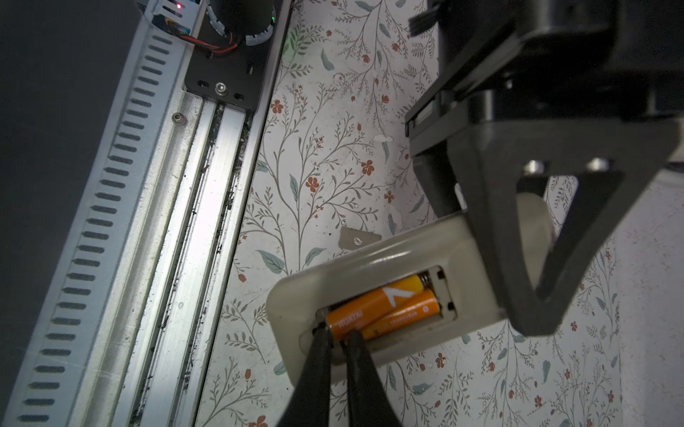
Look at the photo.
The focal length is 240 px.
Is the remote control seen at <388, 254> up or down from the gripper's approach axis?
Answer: Up.
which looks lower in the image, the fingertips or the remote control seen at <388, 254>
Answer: The fingertips.
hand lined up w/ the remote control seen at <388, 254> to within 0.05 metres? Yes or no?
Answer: Yes.
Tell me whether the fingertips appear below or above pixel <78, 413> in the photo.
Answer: Above.
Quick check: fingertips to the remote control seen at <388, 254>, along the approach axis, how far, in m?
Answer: 0.020 metres.
